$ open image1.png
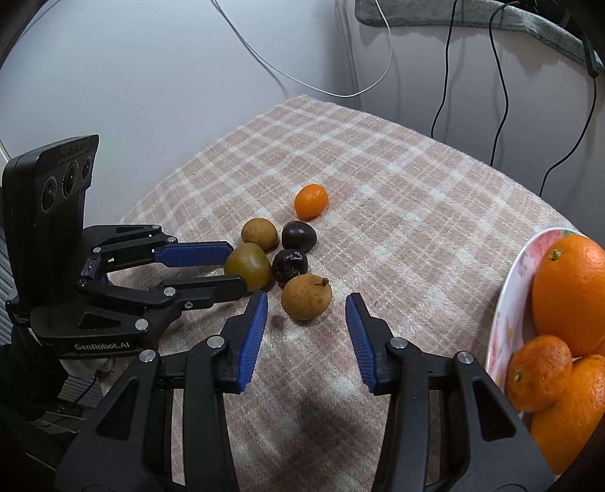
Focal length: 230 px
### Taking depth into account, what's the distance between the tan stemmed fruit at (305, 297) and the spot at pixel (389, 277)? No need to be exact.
Close to 58 mm.

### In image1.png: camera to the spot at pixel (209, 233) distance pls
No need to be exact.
Roughly 204 mm from the viewpoint.

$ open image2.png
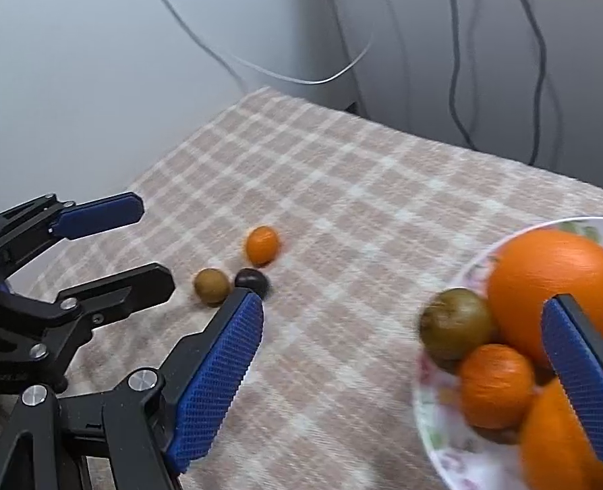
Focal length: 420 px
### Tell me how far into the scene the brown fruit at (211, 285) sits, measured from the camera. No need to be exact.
Approximately 296 mm.

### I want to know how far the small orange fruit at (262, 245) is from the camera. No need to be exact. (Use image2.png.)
The small orange fruit at (262, 245) sits about 306 mm away.

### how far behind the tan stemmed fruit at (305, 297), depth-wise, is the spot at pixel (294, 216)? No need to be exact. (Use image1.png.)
Roughly 69 mm farther from the camera.

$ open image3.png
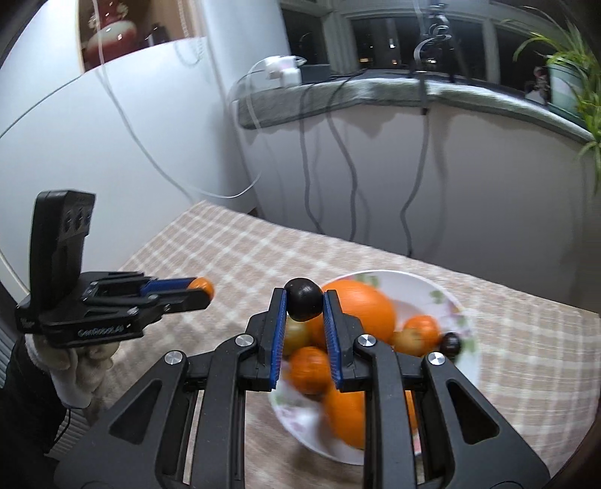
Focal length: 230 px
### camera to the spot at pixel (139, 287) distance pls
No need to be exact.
Around 170 mm.

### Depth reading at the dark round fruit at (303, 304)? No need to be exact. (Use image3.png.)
Roughly 118 mm from the viewpoint.

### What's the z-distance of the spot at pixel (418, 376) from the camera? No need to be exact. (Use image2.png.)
The spot at pixel (418, 376) sits about 183 mm away.

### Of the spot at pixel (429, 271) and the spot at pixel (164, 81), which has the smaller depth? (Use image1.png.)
Should be the spot at pixel (429, 271).

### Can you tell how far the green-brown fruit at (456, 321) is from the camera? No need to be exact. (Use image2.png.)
It's about 167 mm away.

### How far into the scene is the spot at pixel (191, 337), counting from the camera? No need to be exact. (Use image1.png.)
The spot at pixel (191, 337) sits about 146 mm away.

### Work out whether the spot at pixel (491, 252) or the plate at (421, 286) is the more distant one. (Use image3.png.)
I'd go with the spot at pixel (491, 252).

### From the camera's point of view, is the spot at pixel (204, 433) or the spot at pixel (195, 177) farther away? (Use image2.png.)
It would be the spot at pixel (195, 177).

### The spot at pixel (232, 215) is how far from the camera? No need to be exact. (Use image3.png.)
It's 423 mm away.

